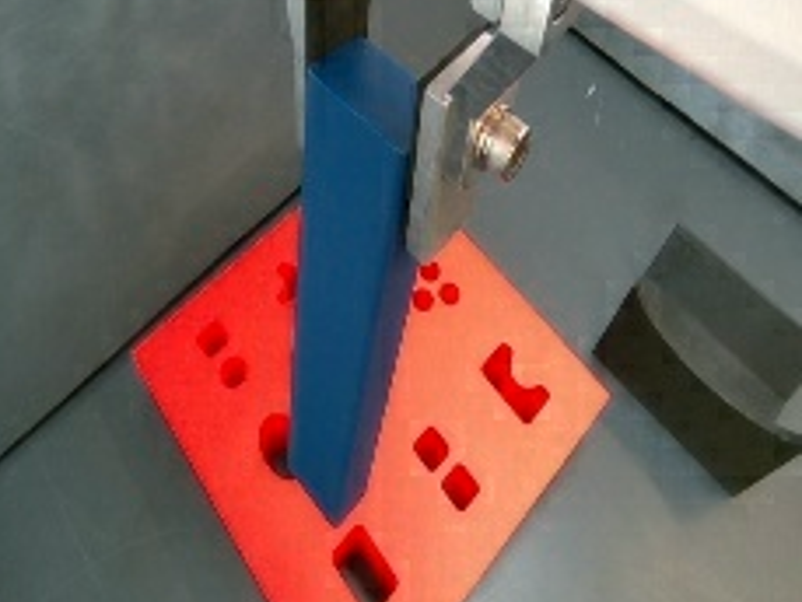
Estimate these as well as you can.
Prompt: From the camera's view, to catch the blue bar before it topples sideways into the red block seen at (485, 407), put the support on its right or left side? Return JSON.
Response: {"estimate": "right"}

Prompt: If a reach ended at the blue bar instead of the red block seen at (485, 407), which way must the arm go to fix it, left or right? Return JSON.
Response: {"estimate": "right"}

Prompt: In a depth visualization where nearer surfaces are drawn brighter, which would appear darker, the red block seen at (485, 407) or the blue bar? Return JSON.
Response: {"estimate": "the red block"}

Prompt: If a sonar at the camera pinged, whose echo would come back last, the red block seen at (485, 407) or the blue bar? Return JSON.
Response: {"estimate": "the red block"}

